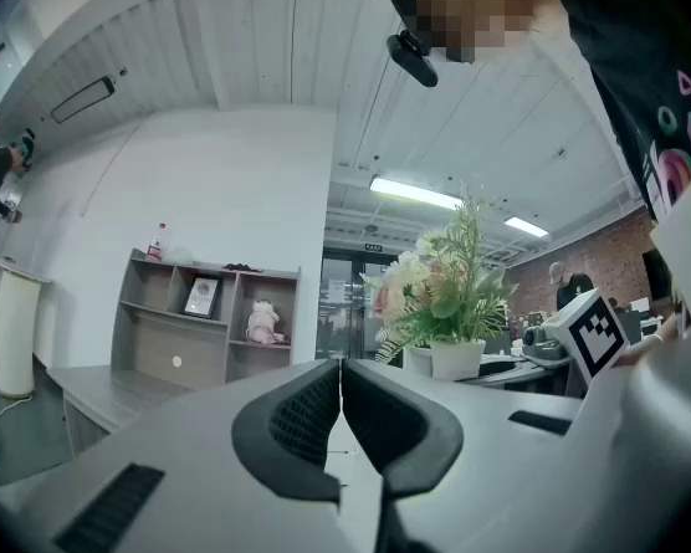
Operator: From this vantage point, how far off is the point at (508,191) (feet)?
Robot: 8.2 ft
Operator: Which is the closer of the two, the point at (168,244) or the point at (196,134)?
Robot: the point at (168,244)
Operator: In this picture, how far from the camera is the point at (313,118) (feet)?
Robot: 4.7 ft
Operator: I'd like the distance from the camera to the point at (439,160). [feet]
Robot: 7.1 ft
Operator: From the camera, how far is the point at (260,141) (feet)?
Robot: 4.1 ft
Operator: From this vantage point, how far off is the point at (373,114) (feet)?
Robot: 5.4 ft
Operator: How much is the distance from the point at (196,134) to the point at (439,160) (feet)?
Robot: 9.3 ft
Operator: So how far is the point at (373,114) from the point at (260,141) (feet)?
Robot: 4.1 ft
